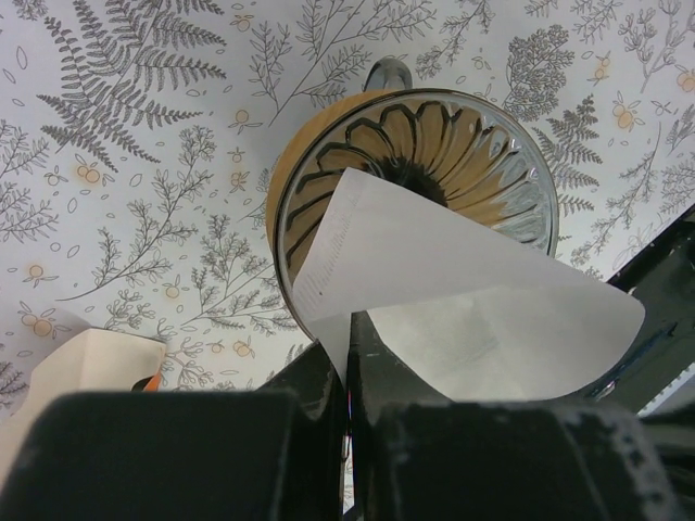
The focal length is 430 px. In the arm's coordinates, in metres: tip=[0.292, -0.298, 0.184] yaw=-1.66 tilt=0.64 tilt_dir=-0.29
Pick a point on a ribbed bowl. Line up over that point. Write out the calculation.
Ribbed bowl: pixel (445, 145)
Spot straight below the gripper: (315, 232)
Gap right in the image ≈ 0.042 m
Gap up in the image ≈ 0.059 m
Image right, in the arm's axes = (cos(yaw), sin(yaw)) = (cos(-1.66), sin(-1.66)) = (-0.089, -0.996)
Image up, in the arm's axes = (-sin(yaw), cos(yaw)) = (0.996, -0.089)
Move = gap right * image right + gap up * image up = 0.042 * (-0.089, -0.996) + 0.059 * (0.996, -0.089) = (0.055, -0.047) m
Target = tip + move = (0.292, -0.298) + (0.055, -0.047) = (0.347, -0.345) m
Distance to move = sqrt(0.055^2 + (-0.047)^2) = 0.072 m
Already lined up (within 0.02 m)? 0.072 >= 0.02, so no
